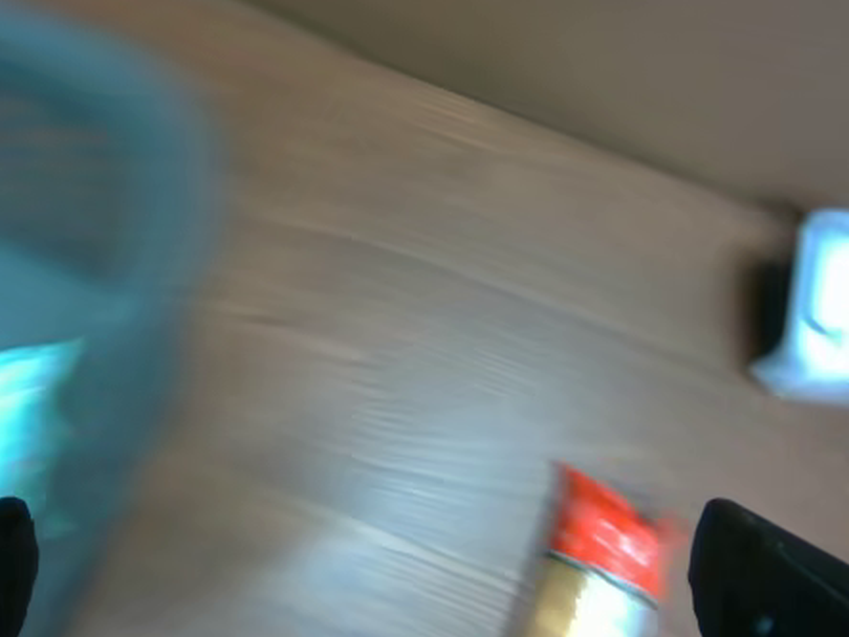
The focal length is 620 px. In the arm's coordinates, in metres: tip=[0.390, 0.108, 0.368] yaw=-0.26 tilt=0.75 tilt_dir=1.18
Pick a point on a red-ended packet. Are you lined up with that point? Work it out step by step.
Red-ended packet: pixel (605, 544)
Going straight down, the gripper lands at: (288, 503)
Gap right in the picture ~ 0.220 m
Gap up in the picture ~ -0.026 m
Picture right, in the arm's axes = (cos(yaw), sin(yaw)) = (cos(-0.26), sin(-0.26)) = (0.966, -0.257)
Picture up, in the arm's axes = (-sin(yaw), cos(yaw)) = (0.257, 0.966)
Move = gap right * picture right + gap up * picture up = 0.220 * (0.966, -0.257) + (-0.026) * (0.257, 0.966) = (0.206, -0.082) m
Goal = tip + move = (0.390, 0.108) + (0.206, -0.082) = (0.596, 0.026) m
Distance to move = sqrt(0.206**2 + (-0.082)**2) = 0.222 m
Lined up (within 0.02 m)? 0.222 >= 0.02, so no
